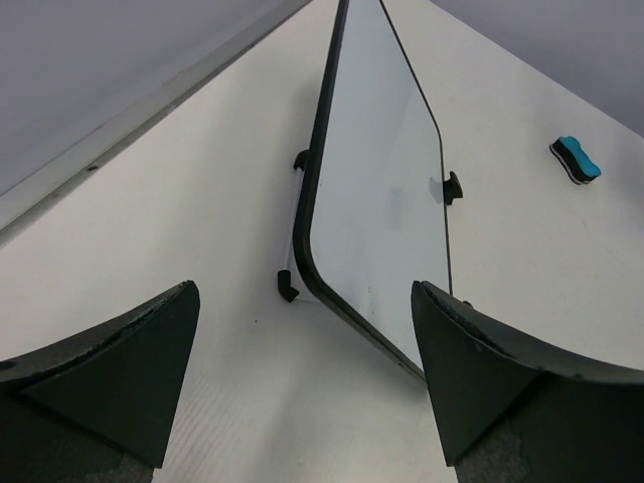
Depth reading at pixel (444,332) (centimeters)? -> 11.5
Camera distance of pixel (207,425) (centimeters)? -> 24.7
please estimate depth for pixel (280,26)
Use centimeters. -> 49.2
does pixel (185,222) exceed 20 cm in distance from the camera -> Yes
Give me the depth of pixel (410,408). Use centimeters. -> 29.8
From this vantage point, how far off is pixel (263,223) (centimeters)? -> 33.6
Pixel (187,404) and pixel (280,26): distance (centimeters)? -> 44.8
